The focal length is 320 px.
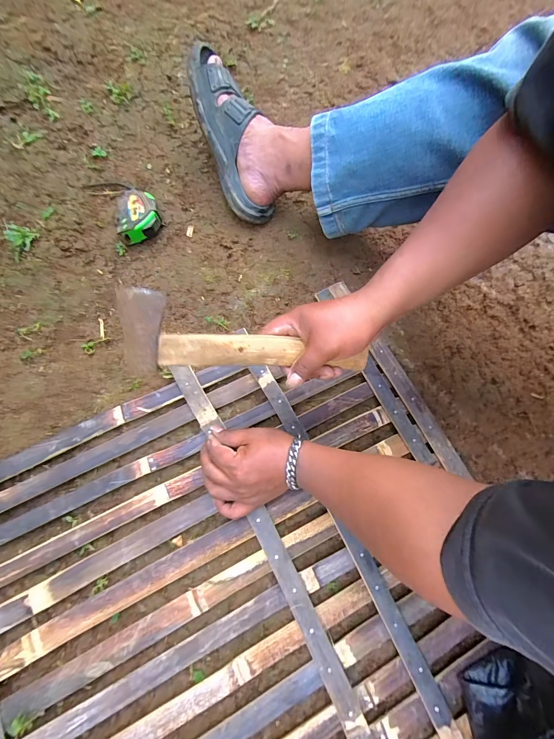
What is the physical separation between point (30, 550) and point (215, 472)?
0.832ft

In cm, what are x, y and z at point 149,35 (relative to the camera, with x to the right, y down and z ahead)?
(-27.9, -73.4, 71.4)

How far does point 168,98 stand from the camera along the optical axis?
2.152ft

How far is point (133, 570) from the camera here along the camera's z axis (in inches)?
16.33

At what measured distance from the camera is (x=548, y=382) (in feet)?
1.738

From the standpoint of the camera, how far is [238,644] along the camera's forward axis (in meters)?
0.396

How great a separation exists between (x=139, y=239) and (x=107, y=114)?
0.319 metres

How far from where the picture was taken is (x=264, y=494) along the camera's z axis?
1.310ft

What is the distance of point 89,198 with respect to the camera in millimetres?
586

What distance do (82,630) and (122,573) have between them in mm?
66

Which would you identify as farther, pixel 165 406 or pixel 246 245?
pixel 246 245

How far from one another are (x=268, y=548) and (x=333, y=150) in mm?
531

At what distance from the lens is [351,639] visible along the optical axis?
1.297 feet

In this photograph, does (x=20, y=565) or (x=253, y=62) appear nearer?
(x=20, y=565)

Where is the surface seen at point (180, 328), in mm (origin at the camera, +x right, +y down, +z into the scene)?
(-154, -66, 518)

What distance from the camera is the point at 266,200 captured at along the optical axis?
544 mm

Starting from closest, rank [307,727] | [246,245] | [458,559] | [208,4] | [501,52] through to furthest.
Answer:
[458,559], [501,52], [307,727], [246,245], [208,4]

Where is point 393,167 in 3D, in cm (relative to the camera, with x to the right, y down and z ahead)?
(14.5, -25.0, 40.1)

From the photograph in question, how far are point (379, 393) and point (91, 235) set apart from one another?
0.545 metres

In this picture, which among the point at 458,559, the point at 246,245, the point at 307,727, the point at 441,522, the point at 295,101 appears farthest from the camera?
the point at 295,101

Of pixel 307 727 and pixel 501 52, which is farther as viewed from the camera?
pixel 307 727

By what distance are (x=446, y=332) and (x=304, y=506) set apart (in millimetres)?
363

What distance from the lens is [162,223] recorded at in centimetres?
57.2
